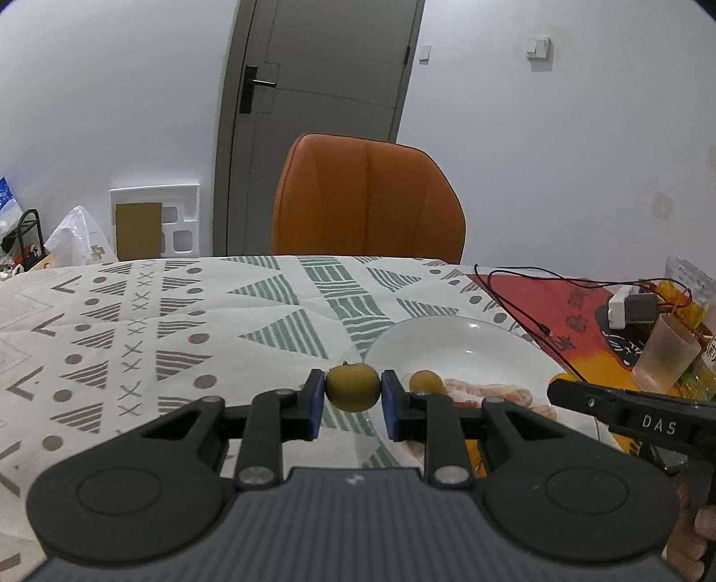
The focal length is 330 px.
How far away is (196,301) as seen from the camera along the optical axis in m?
0.32

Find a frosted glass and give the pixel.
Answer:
[667,358]

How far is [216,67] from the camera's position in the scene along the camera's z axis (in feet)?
3.65

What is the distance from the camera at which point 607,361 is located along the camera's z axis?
14.71 inches

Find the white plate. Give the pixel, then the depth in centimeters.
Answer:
(452, 340), 30.1 centimeters

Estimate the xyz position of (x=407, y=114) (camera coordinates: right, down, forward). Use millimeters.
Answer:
(265, -921, 1472)

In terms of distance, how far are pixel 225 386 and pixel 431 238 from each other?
64.7 centimetres

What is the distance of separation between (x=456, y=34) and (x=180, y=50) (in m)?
1.20

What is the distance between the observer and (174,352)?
0.808ft

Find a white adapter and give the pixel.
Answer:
(622, 307)

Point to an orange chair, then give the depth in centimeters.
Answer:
(367, 197), 72.6 centimeters

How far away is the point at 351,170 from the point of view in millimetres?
679

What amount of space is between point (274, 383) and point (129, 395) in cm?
11.6

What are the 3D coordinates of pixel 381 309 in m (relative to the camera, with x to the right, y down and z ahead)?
(0.029, 0.012, 0.368)

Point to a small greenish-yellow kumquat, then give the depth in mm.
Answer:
(351, 387), 133 mm

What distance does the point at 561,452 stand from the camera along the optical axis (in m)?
0.06

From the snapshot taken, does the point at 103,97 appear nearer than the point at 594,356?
No

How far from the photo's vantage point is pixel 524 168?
2.949 feet

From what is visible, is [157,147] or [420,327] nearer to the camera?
[420,327]

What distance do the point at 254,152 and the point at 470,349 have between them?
143.2 centimetres

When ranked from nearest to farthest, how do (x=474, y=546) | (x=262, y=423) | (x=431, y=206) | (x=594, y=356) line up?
(x=474, y=546) < (x=262, y=423) < (x=594, y=356) < (x=431, y=206)

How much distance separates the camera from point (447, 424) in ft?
0.27
